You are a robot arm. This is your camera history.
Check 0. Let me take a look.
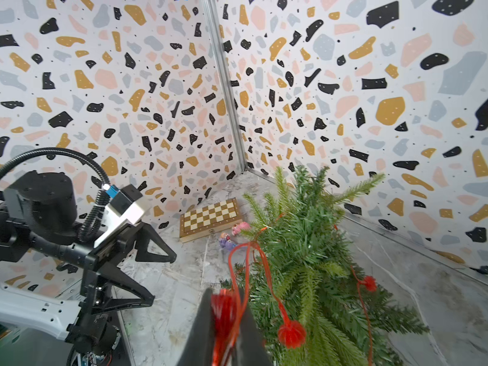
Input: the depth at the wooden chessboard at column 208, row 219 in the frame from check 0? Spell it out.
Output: Seventy-eight centimetres.
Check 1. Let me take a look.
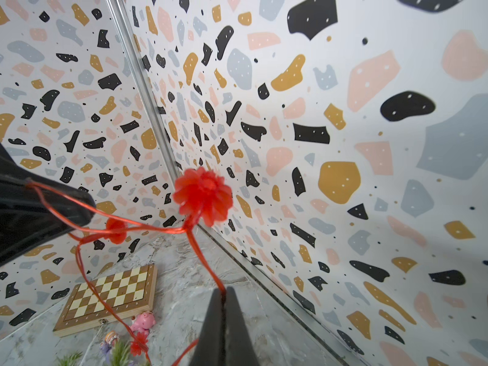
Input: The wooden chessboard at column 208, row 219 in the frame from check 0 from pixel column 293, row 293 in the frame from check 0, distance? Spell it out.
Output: Fifty-five centimetres.
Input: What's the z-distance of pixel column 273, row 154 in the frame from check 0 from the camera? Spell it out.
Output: Eighty-nine centimetres.
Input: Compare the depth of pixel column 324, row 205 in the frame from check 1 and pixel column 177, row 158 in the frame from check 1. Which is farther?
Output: Pixel column 177, row 158 in the frame from check 1.
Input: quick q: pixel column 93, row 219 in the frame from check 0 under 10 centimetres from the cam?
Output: No.
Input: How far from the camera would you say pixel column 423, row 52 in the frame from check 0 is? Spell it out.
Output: Forty-three centimetres.
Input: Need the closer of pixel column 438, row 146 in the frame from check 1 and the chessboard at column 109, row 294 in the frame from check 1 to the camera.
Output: Pixel column 438, row 146 in the frame from check 1.
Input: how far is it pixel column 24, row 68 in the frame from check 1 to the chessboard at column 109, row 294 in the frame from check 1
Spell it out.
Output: Fifty-seven centimetres.
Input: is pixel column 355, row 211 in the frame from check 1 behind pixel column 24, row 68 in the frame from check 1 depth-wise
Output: No.
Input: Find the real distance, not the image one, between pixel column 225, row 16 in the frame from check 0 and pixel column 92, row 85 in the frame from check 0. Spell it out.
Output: Forty-nine centimetres.
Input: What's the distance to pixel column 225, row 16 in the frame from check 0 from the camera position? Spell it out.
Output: Seventy-one centimetres.
